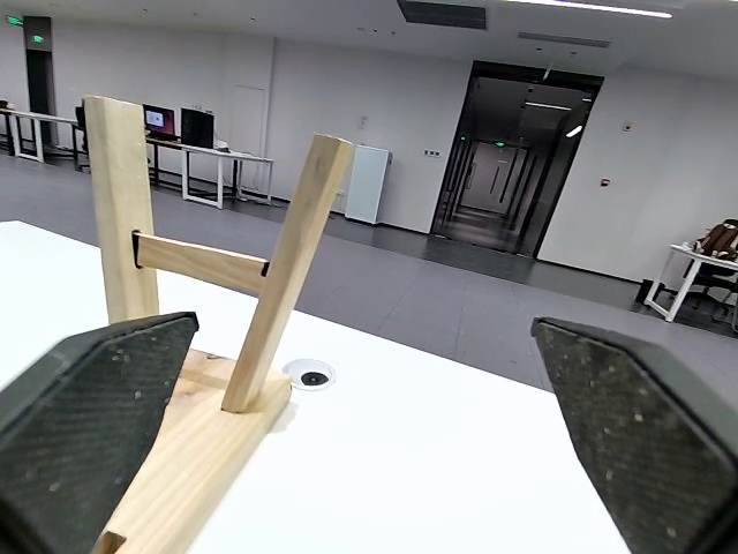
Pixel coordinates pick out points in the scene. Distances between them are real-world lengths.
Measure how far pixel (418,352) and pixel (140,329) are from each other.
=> 411 mm
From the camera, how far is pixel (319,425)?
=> 309 mm
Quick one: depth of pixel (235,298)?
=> 516 mm
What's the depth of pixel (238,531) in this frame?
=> 213 mm
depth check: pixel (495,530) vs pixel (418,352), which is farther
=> Pixel (418,352)
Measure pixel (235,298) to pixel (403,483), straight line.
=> 361 mm
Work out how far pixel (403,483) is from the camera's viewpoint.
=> 269 mm
